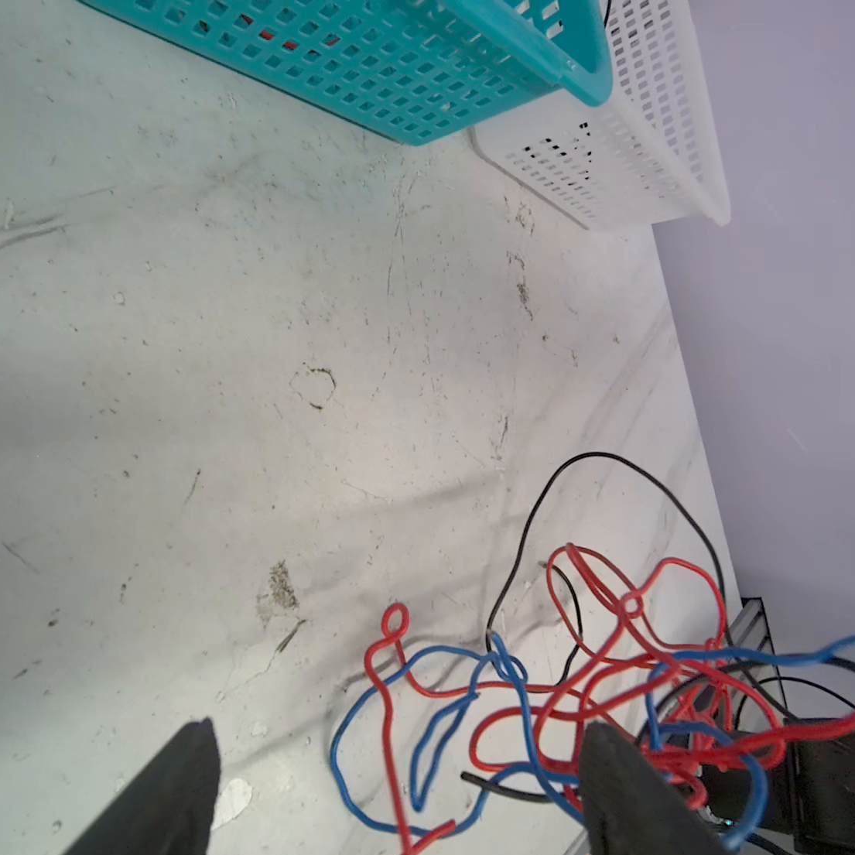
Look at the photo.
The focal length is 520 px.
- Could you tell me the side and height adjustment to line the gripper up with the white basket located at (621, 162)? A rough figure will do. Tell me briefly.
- Move 16cm right and 10cm up.
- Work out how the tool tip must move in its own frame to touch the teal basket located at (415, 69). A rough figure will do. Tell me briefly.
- That's 1cm right, 13cm up and 22cm forward.
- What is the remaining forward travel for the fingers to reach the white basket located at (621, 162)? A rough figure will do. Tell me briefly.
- About 35cm along the axis.
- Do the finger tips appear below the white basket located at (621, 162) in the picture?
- Yes.
